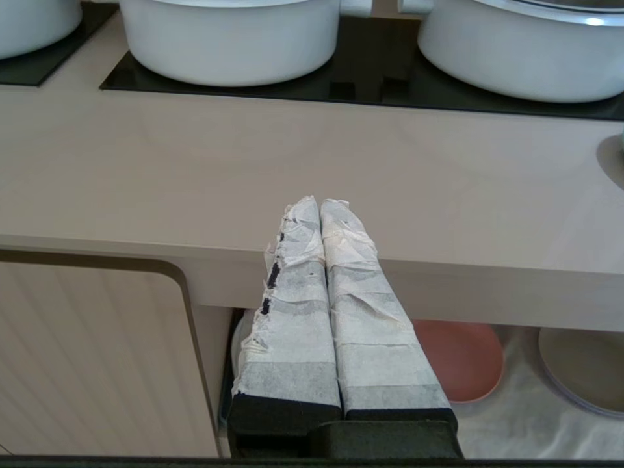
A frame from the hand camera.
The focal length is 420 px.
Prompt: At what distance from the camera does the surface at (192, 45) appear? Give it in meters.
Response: 0.512m.

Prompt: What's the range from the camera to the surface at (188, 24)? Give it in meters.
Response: 0.492m.

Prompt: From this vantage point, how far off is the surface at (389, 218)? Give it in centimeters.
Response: 40.7cm.

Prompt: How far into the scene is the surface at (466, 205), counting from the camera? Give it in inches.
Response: 16.9in.

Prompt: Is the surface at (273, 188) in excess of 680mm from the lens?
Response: No.

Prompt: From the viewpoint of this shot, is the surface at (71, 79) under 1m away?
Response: Yes.

